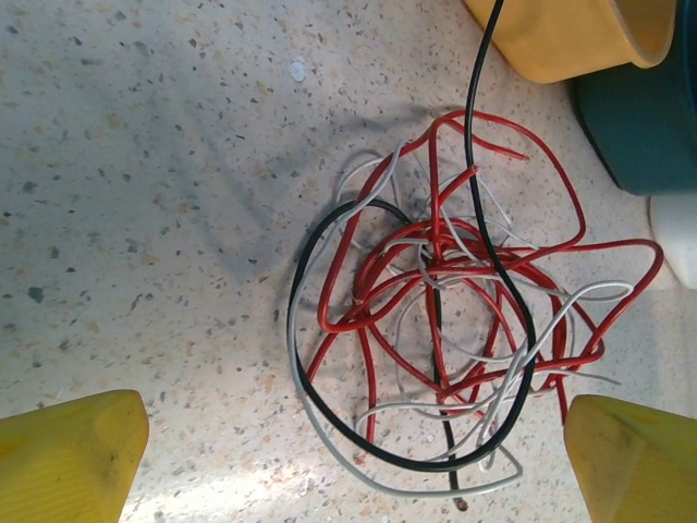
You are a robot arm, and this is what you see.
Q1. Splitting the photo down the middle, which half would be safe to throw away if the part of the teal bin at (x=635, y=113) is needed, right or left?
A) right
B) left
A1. B

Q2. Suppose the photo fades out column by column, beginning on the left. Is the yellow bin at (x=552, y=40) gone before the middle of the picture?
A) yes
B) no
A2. B

